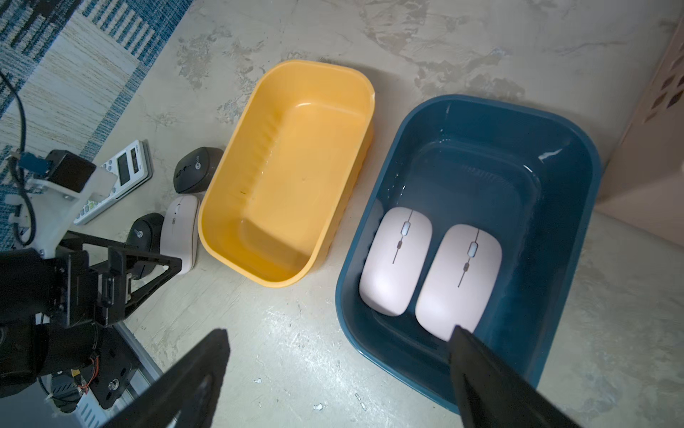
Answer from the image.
Compared with the spot now at the image centre, does the blue bin near column 480, row 147 slip out of the picture earlier or later when the camera turns left? earlier
The blue bin near column 480, row 147 sits toward which compass direction, east or west, if this photo was taken with the camera level and looking south? west
